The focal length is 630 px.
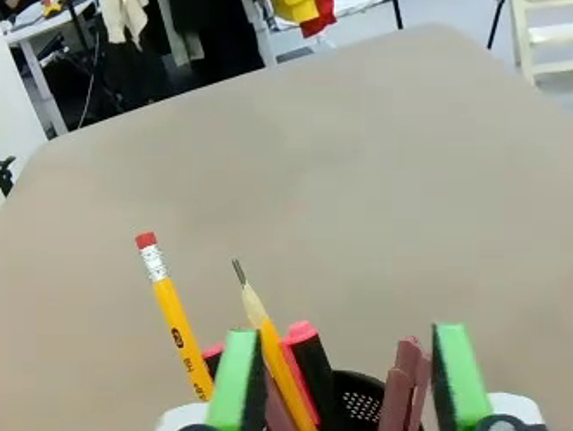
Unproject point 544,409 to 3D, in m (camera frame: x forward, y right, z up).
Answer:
(0.290, 0.129, -0.100)

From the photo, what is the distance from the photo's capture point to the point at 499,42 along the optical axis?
2.922 metres

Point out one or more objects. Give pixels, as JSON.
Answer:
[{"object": "yellow-orange pencil", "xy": [187, 347]}]

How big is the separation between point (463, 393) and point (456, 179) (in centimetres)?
39.1

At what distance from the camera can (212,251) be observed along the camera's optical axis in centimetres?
50.1

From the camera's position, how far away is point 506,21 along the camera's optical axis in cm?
307.4

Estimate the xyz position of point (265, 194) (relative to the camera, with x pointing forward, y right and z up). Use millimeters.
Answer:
(550, -18, 18)

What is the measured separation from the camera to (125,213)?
1.960 feet

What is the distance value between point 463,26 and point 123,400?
10.698 ft

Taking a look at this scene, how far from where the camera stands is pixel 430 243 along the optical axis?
16.92 inches

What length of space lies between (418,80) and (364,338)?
37.9 cm

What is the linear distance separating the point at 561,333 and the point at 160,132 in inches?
21.42

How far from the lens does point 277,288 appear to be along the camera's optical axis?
0.438 m

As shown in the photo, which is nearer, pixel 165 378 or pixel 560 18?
pixel 165 378

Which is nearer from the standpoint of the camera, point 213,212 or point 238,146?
point 213,212

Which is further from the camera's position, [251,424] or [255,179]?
[255,179]

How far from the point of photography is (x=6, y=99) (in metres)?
1.812

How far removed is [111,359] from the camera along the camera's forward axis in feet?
1.386
